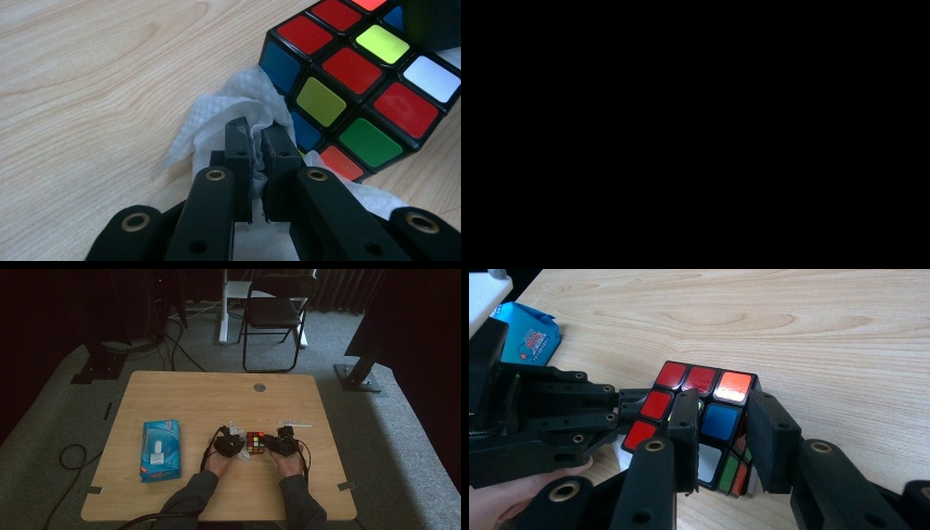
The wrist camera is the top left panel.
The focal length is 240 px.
- Depth to the point at column 263, row 29, please. (Unit: centimetres)
- Roughly 16.2 cm.
- What's the z-distance of the crumpled white tissue located at column 217, row 111 from the camera in centimetres?
- Roughly 9.2 cm.
- So how far away from us is the point at column 115, row 128 in this picture in centimetres?
- Roughly 11.7 cm.
- Judging by depth only, is the point at column 169, row 205 nearer to the viewer than the point at column 334, row 152? Answer yes or no.
- No.
- What is the depth value of the point at column 201, row 147 in centimetres?
- Roughly 9.2 cm.
- How distant is the crumpled white tissue located at column 217, row 111 from the point at column 263, row 29 in centimetres?
- Roughly 9.7 cm.
